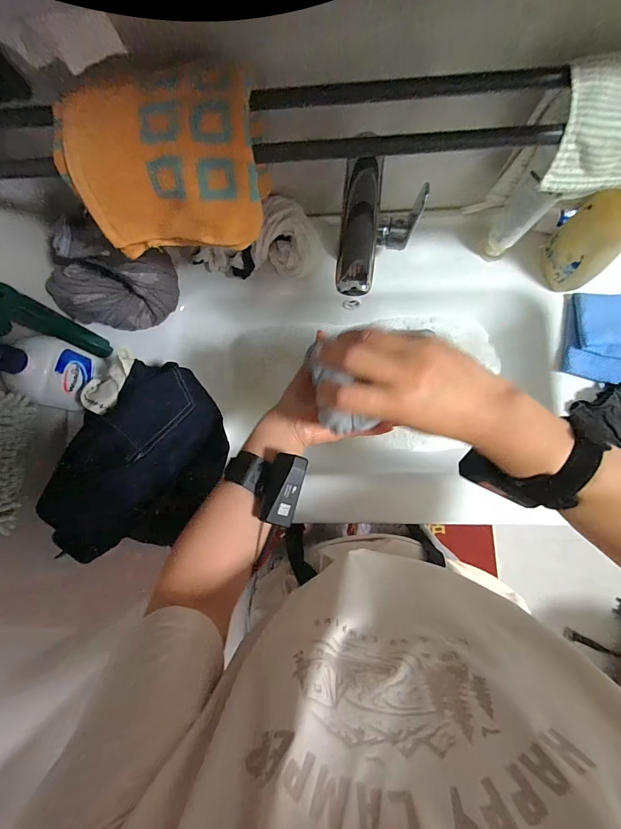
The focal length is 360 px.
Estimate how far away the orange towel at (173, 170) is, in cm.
34.0
